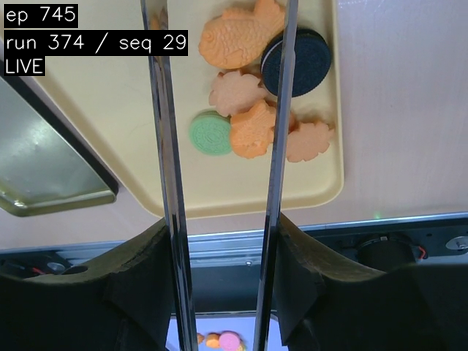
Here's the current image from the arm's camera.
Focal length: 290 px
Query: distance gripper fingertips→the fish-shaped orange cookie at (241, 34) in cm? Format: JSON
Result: {"value_cm": 11.3}
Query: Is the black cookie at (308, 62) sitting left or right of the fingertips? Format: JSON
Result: {"value": "right"}
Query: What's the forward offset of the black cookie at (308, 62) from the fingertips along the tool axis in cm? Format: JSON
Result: {"value_cm": 9.7}
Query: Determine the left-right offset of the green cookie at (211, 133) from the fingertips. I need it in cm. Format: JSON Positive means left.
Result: {"left_cm": 1.5}
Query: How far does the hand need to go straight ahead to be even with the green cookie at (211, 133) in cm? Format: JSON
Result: {"value_cm": 10.9}
